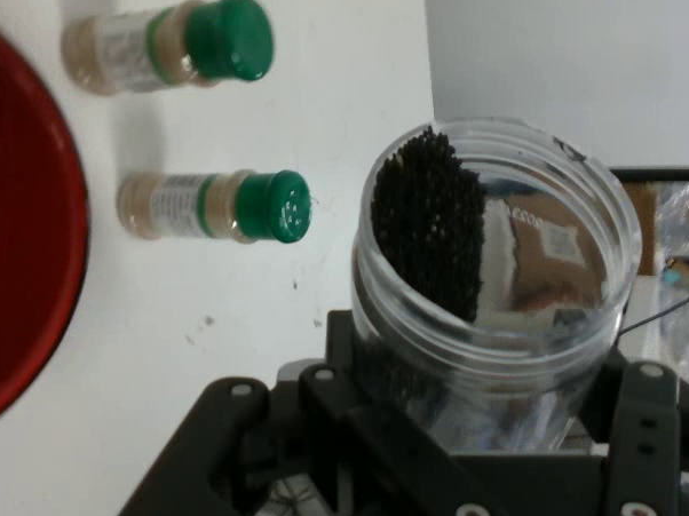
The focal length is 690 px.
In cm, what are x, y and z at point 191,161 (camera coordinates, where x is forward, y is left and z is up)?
(42.1, 9.3, 5.8)

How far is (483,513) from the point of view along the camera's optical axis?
0.092 meters

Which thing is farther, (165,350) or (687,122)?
(687,122)

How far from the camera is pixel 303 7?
0.517 meters

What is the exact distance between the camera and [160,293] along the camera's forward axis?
1.325ft

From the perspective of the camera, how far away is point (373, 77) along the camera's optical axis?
61.8 cm

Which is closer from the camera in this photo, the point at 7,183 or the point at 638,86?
the point at 7,183

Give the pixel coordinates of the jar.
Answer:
(493,286)

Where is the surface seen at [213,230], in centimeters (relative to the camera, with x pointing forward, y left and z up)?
(35.0, 6.6, 1.4)

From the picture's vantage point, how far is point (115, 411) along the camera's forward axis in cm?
37.9

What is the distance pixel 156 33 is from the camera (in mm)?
309

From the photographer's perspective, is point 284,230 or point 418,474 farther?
point 284,230

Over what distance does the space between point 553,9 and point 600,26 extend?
66 millimetres

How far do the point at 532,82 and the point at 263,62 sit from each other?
803 millimetres

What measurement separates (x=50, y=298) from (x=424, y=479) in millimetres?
219

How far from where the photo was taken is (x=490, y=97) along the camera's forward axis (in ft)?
3.536

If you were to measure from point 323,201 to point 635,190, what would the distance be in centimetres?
76.4

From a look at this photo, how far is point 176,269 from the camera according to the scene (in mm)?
415
